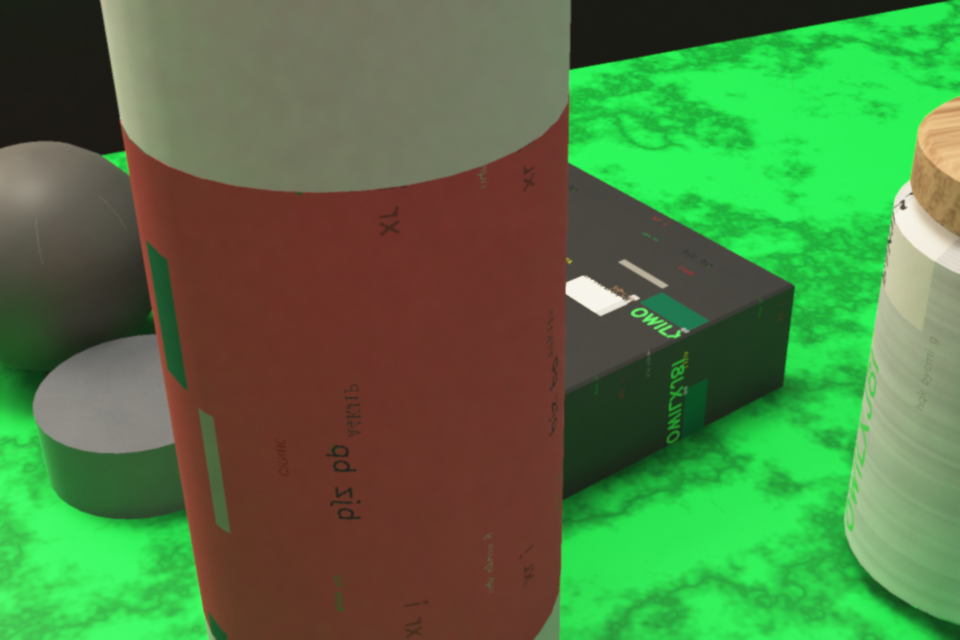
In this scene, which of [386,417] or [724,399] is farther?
[724,399]

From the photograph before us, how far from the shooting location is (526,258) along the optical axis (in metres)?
0.234

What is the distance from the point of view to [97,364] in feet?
1.315

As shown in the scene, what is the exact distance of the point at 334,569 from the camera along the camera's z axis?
0.827 ft

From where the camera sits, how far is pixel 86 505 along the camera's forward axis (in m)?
0.379

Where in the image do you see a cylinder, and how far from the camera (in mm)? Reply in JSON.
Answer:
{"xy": [110, 431], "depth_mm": 374}

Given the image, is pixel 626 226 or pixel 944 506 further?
pixel 626 226

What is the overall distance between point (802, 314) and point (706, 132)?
137 millimetres

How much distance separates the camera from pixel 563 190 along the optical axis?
243 mm

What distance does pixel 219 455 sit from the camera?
24.8cm

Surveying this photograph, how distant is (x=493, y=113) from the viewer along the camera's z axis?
0.214m

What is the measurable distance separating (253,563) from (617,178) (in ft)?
1.024

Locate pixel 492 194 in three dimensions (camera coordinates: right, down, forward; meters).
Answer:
(0.002, -0.020, 0.221)

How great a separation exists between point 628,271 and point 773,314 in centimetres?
4.3

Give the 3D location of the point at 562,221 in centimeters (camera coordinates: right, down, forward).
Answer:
(1.4, -1.7, 24.6)

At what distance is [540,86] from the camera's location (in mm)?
221

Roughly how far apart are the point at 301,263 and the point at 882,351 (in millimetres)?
160

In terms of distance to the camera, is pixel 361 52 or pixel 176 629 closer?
pixel 361 52
